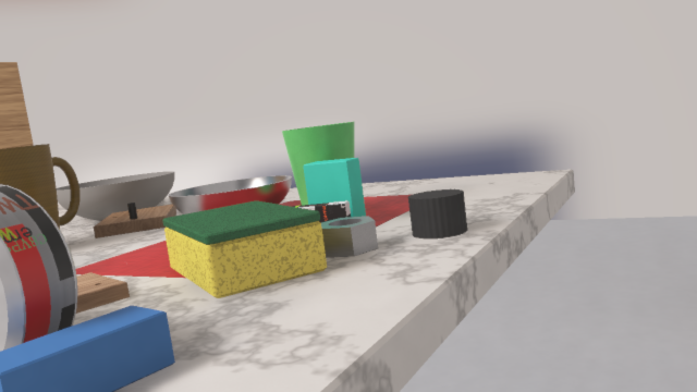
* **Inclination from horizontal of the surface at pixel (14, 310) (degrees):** 83
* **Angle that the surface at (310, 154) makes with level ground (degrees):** 83
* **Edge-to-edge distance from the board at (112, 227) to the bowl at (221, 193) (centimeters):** 2
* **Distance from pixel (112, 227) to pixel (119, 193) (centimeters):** 12
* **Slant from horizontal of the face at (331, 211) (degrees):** 89
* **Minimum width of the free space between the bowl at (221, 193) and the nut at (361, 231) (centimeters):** 17
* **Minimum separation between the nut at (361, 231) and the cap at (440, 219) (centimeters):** 3
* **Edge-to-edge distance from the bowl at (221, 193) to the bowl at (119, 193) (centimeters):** 12
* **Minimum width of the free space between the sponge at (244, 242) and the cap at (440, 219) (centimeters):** 9
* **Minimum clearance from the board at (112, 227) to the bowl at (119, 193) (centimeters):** 2
